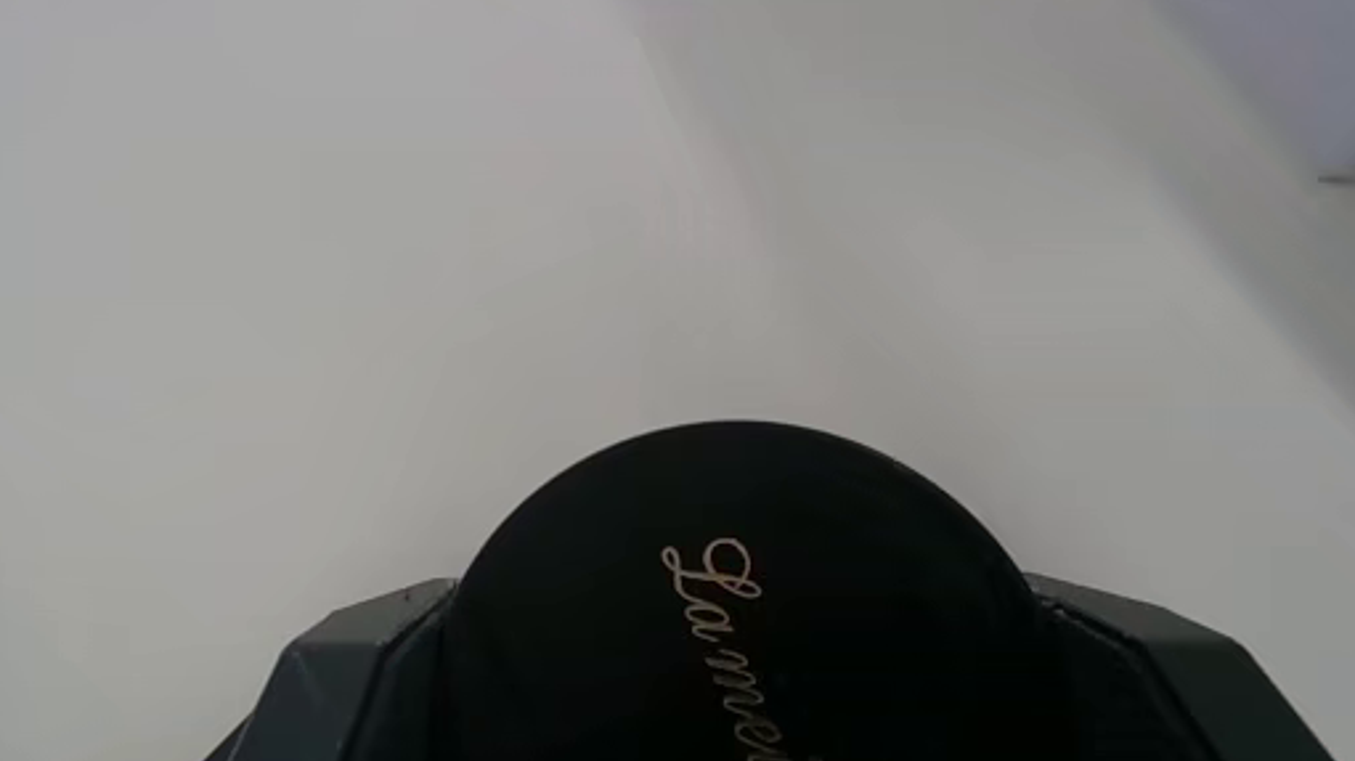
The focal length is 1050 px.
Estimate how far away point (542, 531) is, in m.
0.085
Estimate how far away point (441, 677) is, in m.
0.081
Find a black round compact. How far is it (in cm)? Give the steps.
Position in the image: (754, 717)
Endpoints: (446, 738), (1064, 738)
Size in the image = 1064 - 446 = 618 px
Actual size: about 4.7 cm
Depth = focal length * actual size / size in the image = 1050 * 4.7 / 618 = 8.0 cm
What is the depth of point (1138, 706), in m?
0.069
